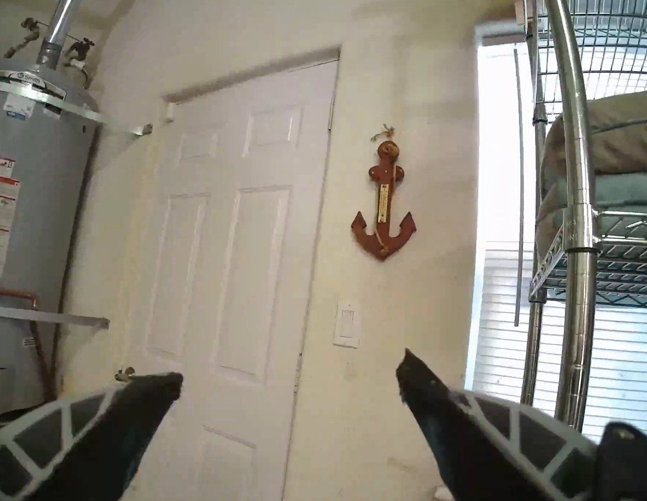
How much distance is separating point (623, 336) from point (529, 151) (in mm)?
483

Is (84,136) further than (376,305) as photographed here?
Yes

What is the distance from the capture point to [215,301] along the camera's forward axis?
117.6cm

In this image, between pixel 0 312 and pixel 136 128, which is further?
pixel 136 128

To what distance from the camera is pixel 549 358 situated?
724 millimetres

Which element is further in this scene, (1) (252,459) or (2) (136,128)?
(2) (136,128)

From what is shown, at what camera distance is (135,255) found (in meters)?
1.422

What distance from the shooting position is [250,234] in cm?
116.6

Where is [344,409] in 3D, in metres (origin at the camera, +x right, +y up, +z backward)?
(0.061, -0.408, -0.880)

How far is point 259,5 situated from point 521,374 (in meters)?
1.554

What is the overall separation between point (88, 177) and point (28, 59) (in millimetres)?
707

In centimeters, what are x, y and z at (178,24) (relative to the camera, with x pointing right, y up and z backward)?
(-68.1, 110.8, -160.9)

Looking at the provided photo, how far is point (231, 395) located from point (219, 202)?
0.676 metres

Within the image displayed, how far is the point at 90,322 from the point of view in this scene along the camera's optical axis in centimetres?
133.5

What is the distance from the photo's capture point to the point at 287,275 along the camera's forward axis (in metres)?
1.066

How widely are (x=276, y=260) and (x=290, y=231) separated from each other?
0.328 feet

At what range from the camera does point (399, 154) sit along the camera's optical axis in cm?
96.7

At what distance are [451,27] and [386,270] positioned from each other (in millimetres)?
706

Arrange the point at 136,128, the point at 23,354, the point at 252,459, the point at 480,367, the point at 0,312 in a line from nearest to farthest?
the point at 480,367
the point at 252,459
the point at 0,312
the point at 23,354
the point at 136,128

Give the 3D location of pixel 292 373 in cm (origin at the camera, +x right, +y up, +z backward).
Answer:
(-8.5, -35.0, -98.2)

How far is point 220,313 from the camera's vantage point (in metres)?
1.153

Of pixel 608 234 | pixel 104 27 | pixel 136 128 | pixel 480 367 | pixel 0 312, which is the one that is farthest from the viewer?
pixel 104 27

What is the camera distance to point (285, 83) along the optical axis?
124.4 cm
